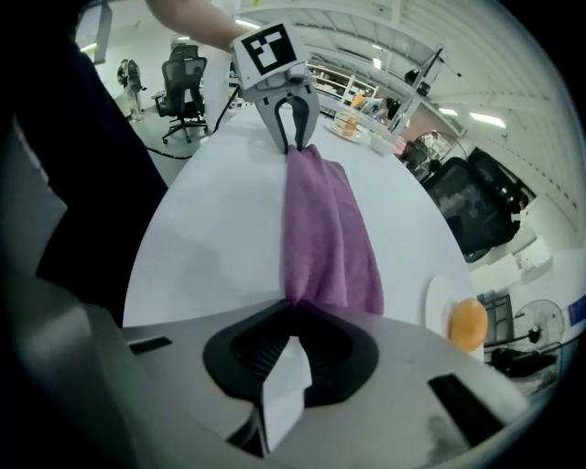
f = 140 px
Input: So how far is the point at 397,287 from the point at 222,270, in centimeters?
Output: 20.5 centimeters
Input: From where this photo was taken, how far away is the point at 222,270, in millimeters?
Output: 114 millimeters
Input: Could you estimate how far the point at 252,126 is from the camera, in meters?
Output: 0.287 meters
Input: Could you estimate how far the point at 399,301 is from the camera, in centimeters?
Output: 13.4 centimeters
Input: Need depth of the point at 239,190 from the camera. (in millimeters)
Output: 166 millimeters
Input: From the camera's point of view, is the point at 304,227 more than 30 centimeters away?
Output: no
